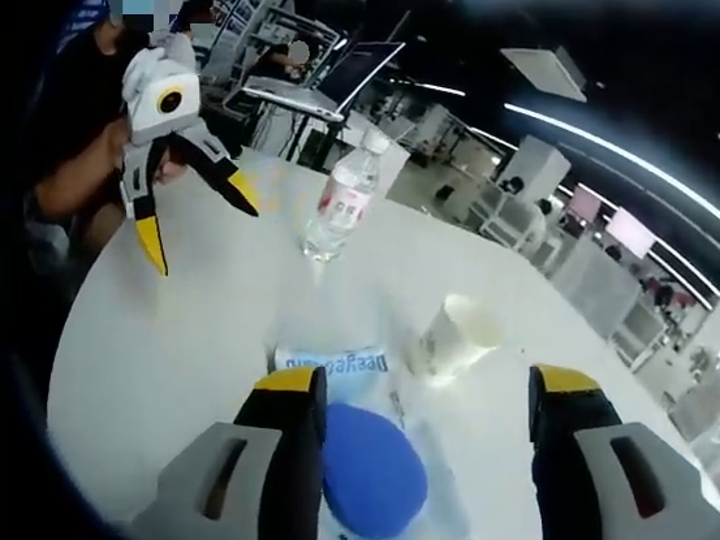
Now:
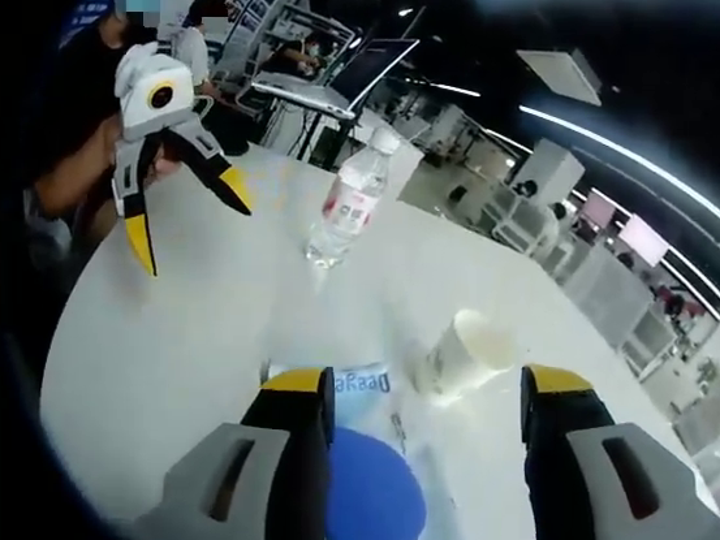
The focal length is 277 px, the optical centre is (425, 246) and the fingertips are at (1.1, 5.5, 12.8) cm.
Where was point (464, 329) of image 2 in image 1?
[454, 312]
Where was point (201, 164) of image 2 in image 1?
[208, 167]
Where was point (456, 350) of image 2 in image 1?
[447, 331]
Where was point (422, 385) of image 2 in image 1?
[417, 367]
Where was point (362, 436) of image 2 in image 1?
[363, 412]
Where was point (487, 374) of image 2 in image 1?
[477, 351]
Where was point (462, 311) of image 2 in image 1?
[452, 296]
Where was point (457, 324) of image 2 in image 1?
[447, 308]
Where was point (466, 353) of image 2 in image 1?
[456, 332]
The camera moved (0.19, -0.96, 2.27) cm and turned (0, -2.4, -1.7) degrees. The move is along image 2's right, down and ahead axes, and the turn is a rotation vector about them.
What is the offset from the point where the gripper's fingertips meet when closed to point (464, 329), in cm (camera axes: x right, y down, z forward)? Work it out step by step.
In image 1: (454, 312)
Lens distortion: too large to triangulate
Depth ≈ 23.1 cm
Right of the camera ≈ 3.4 cm
Down from the camera ≈ 7.2 cm
From the fingertips = (right, down, depth) − fingertips = (3.4, 7.2, 23.1) − (1.1, 5.5, 12.8) = (2.3, 1.7, 10.3) cm
Would the fingertips close on that exact spot? no
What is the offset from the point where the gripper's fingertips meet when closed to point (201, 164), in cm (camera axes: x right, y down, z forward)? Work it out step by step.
In image 1: (208, 167)
Lens distortion: too large to triangulate
Depth ≈ 18.1 cm
Right of the camera ≈ -20.3 cm
Down from the camera ≈ -7.5 cm
From the fingertips = (right, down, depth) − fingertips = (-20.3, -7.5, 18.1) − (1.1, 5.5, 12.8) = (-21.4, -13.0, 5.3) cm
Would the fingertips close on that exact spot? no
